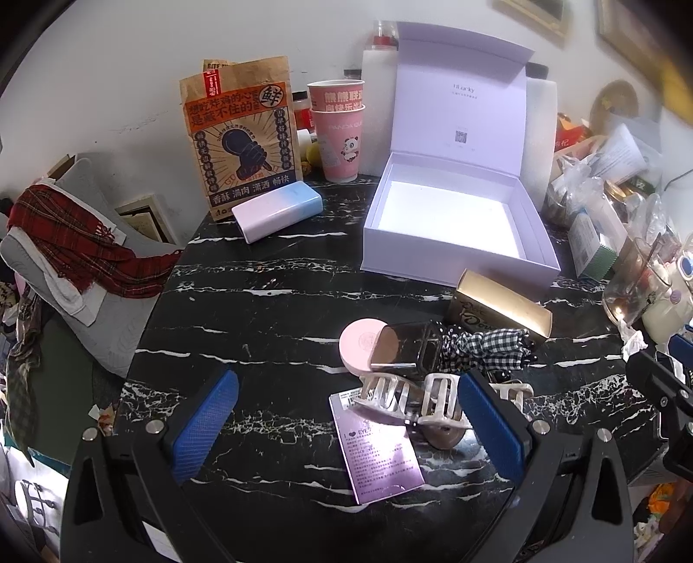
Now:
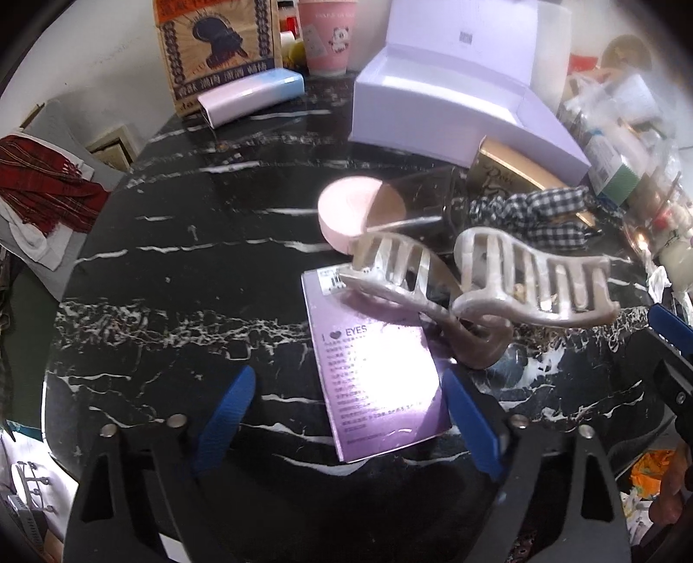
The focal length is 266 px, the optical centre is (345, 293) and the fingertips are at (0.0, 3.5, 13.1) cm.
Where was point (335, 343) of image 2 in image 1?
[352, 439]
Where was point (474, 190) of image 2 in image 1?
[453, 318]
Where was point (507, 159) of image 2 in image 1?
[480, 292]
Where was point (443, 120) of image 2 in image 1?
[434, 254]
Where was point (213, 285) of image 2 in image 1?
[268, 393]
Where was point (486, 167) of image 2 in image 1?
[461, 302]
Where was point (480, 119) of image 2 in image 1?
[464, 252]
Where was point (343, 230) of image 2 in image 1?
[356, 366]
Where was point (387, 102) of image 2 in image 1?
[390, 242]
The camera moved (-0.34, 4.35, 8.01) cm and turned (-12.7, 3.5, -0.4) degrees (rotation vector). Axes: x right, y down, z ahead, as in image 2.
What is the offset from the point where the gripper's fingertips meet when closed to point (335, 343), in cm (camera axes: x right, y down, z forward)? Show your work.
Same point in image 1: (352, 439)
Lens distortion: too large to triangulate
Depth by eye ≈ 11.6 cm
Right of the camera = (x - centre x) · depth / focal length = (335 - 345) · 11.6 / 266 = -0.4 cm
Down from the camera = (y - centre y) · depth / focal length = (343 - 293) · 11.6 / 266 = 2.2 cm
From the fingertips = (right, down, depth) - fingertips = (-0.4, 2.2, 11.6) - (0.0, 3.5, 13.1) = (-0.4, -1.3, -1.5) cm
Would the fingertips close on that exact spot? maybe
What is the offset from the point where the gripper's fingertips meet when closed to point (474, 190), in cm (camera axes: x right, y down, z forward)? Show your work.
Same point in image 1: (453, 318)
Lens distortion: too large to triangulate
Depth by eye ≈ 16.7 cm
Right of the camera ≈ 9.4 cm
Down from the camera ≈ -7.4 cm
From the fingertips = (right, down, depth) - fingertips = (9.4, -7.4, 16.7) - (0.0, 3.5, 13.1) = (9.4, -10.9, 3.6) cm
Would the fingertips close on that exact spot? no
